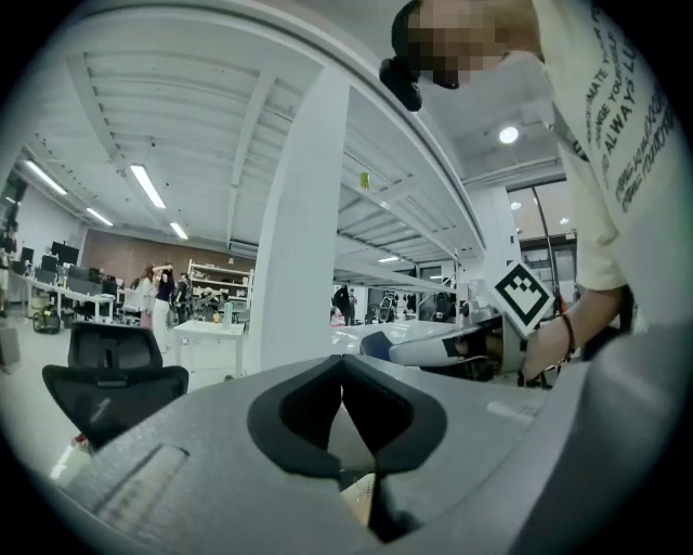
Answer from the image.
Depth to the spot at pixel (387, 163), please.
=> 1.73m
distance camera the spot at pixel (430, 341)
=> 0.15m
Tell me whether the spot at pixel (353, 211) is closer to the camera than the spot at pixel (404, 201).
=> yes
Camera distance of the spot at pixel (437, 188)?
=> 1.72m
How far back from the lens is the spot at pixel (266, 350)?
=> 0.38m
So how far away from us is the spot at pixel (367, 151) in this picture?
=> 1.58m
